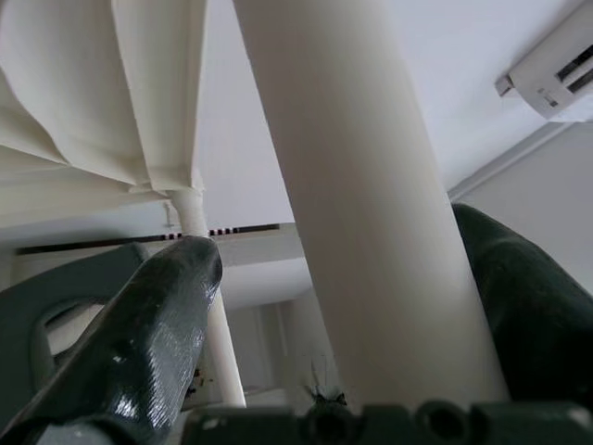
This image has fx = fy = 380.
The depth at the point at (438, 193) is 72 mm.
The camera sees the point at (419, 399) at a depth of 63 mm.
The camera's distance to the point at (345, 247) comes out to 68 mm.
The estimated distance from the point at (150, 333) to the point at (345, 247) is 36 mm.
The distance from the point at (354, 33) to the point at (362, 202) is 31 mm.
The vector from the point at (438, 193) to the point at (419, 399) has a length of 37 mm.
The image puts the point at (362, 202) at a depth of 68 mm.
